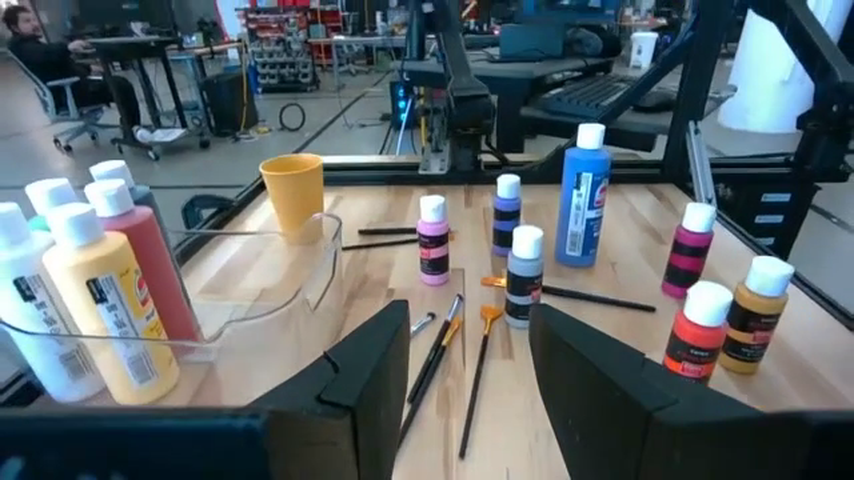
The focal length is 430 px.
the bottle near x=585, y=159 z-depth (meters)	0.45
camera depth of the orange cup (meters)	0.55
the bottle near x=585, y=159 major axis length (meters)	0.16
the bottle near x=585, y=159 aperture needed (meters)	0.05
